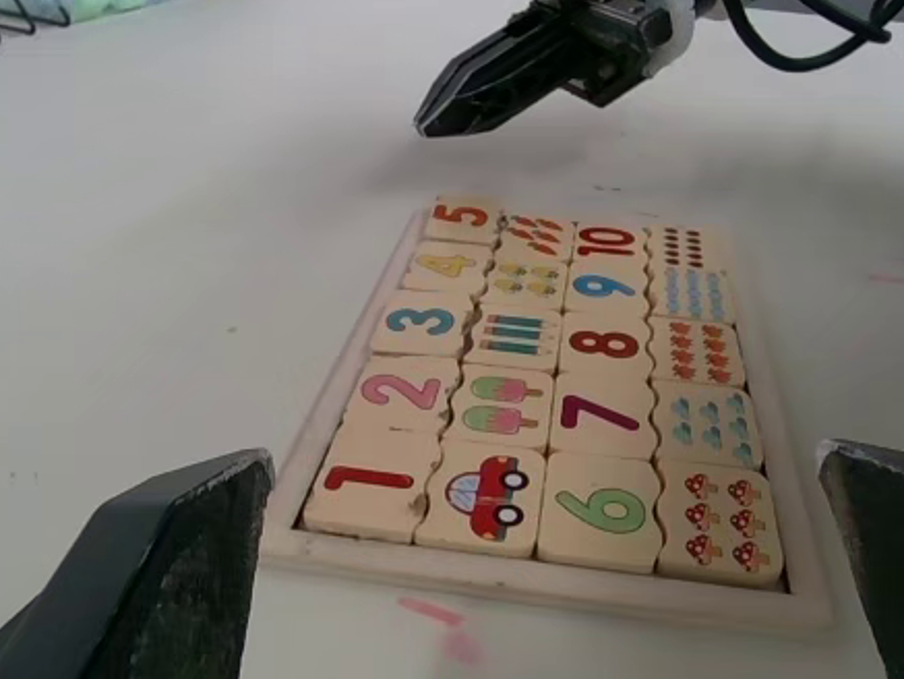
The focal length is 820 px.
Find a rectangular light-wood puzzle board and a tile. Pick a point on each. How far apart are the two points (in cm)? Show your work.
Rectangular light-wood puzzle board: at (547, 419), depth ≈ 22.3 cm
Tile: at (598, 514), depth ≈ 19.6 cm
Offset in the image plane ≈ 2.4 cm
Depth offset = 22.3 - 19.6 = 2.7 cm
Total distance = √(offset in the image plane² + depth offset²) = √(2.4² + 2.7²) = 3.6 cm
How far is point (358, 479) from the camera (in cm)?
20.2
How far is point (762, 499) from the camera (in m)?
0.202
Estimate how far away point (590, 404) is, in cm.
22.9
